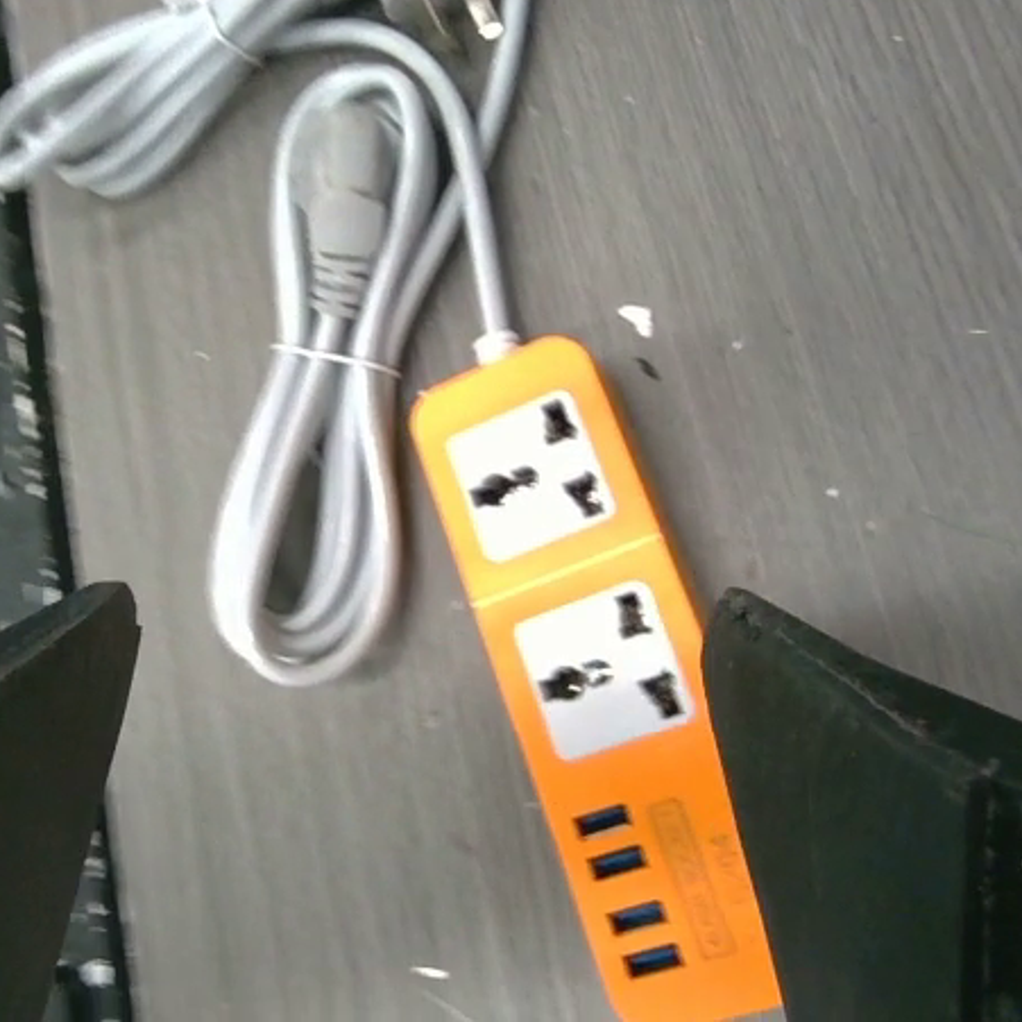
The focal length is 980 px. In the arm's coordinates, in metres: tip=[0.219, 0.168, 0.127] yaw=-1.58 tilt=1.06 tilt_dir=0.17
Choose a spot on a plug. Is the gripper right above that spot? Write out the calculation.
Plug: pixel (431, 1)
Going straight down, the gripper lands at: (533, 622)
Offset right in the picture ~ -0.028 m
Offset up in the picture ~ 0.176 m
Picture right, in the arm's axes = (cos(yaw), sin(yaw)) = (cos(-1.58), sin(-1.58)) = (-0.009, -1.000)
Picture up, in the arm's axes = (-sin(yaw), cos(yaw)) = (1.000, -0.009)
Move = offset right * picture right + offset up * picture up = -0.028 * (-0.009, -1.000) + 0.176 * (1.000, -0.009) = (0.176, 0.026) m
Target = tip + move = (0.219, 0.168) + (0.176, 0.026) = (0.395, 0.194) m
Length of the move = sqrt(0.176**2 + 0.026**2) = 0.178 m
Lined up (within 0.02 m)? 0.178 >= 0.02, so no
